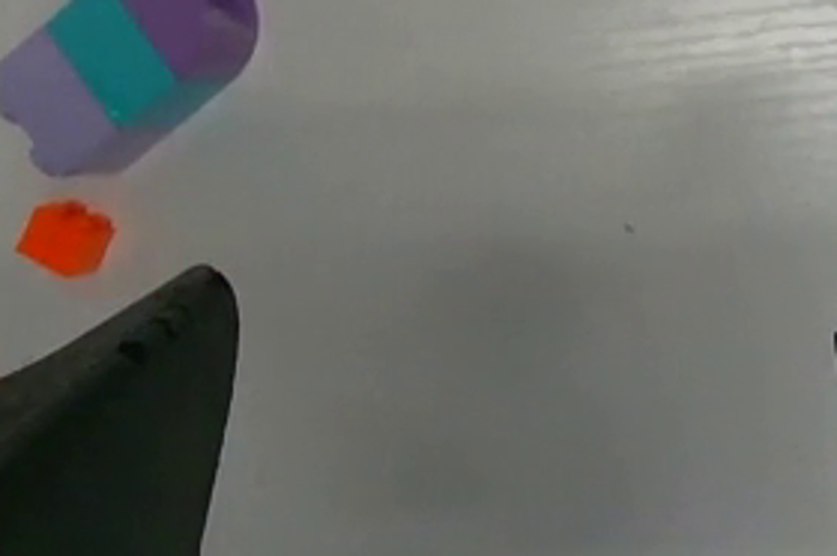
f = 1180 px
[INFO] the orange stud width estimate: 0.02 m
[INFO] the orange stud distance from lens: 0.30 m
